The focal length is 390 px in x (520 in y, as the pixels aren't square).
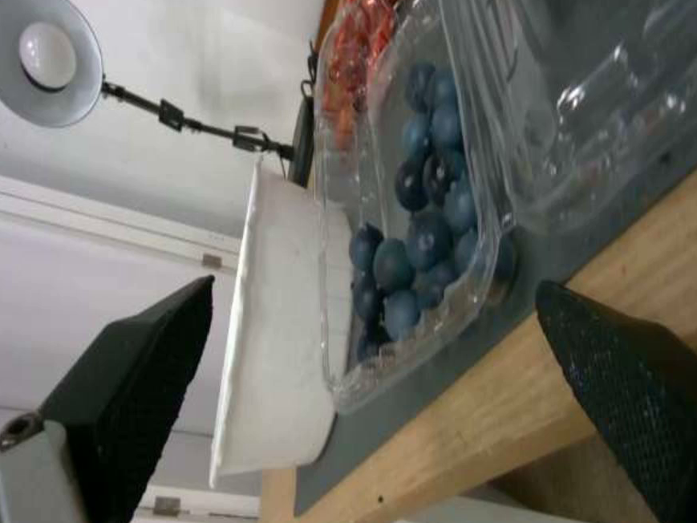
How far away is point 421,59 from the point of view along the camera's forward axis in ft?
0.842

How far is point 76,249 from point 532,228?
40.25 inches

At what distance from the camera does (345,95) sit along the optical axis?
0.385 meters

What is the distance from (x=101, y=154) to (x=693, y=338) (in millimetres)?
1116

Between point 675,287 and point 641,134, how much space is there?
0.032 meters

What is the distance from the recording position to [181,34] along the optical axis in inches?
29.97

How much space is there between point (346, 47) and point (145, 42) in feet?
1.935

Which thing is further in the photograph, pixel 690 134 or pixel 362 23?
pixel 362 23

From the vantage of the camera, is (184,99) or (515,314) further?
(184,99)

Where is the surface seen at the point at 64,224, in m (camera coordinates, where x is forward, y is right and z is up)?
(0.869, -0.651, 0.064)

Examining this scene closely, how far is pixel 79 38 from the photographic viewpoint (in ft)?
1.622

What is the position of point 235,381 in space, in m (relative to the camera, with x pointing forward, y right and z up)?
(0.266, -0.078, -0.063)

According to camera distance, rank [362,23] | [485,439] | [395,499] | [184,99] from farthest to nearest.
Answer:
[184,99]
[362,23]
[395,499]
[485,439]

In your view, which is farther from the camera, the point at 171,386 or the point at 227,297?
the point at 227,297

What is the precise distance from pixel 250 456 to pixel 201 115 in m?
0.736

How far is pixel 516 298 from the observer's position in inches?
5.44

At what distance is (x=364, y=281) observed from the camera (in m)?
0.188

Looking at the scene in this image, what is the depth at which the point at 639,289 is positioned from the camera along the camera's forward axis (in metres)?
0.097

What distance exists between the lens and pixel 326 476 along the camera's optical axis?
0.322 metres

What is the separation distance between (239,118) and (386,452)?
793 millimetres

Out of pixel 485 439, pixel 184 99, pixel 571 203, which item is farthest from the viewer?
pixel 184 99

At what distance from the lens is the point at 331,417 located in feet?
1.017

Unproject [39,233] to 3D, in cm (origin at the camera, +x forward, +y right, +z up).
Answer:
(86.3, -70.4, 4.7)
